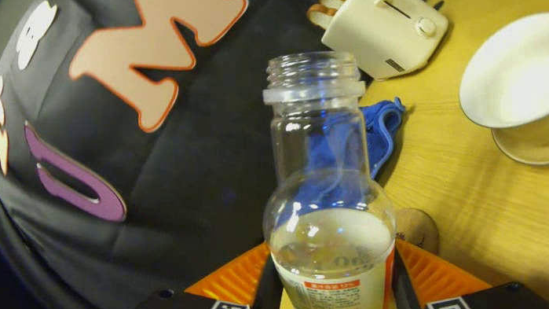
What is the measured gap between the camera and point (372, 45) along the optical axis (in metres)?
0.306

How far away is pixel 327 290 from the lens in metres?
0.094

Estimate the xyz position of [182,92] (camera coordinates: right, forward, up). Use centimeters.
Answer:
(-19.2, 47.4, 13.5)

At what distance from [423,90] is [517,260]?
263 millimetres

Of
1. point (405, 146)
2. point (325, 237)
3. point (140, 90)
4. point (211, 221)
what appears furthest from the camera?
point (211, 221)

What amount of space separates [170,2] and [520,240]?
0.657 m

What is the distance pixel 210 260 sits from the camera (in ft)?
1.851

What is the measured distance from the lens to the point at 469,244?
10.2cm

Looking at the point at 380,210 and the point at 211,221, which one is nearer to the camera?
the point at 380,210

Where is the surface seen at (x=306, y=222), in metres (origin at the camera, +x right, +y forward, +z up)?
(0.012, 0.098, -0.031)

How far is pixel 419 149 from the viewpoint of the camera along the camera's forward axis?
206mm

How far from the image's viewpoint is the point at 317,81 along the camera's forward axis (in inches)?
3.42

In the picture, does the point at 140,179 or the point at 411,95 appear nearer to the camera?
the point at 411,95

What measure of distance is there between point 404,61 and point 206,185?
452 millimetres

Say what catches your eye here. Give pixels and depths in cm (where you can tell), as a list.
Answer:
- clear water bottle (327,194)
- round cork coaster (416,229): 14.6 cm
- open white teacup (528,72)

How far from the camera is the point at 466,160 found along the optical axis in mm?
141

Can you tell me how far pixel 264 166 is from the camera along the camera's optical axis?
1.707 feet

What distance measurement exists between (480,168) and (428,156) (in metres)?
0.065
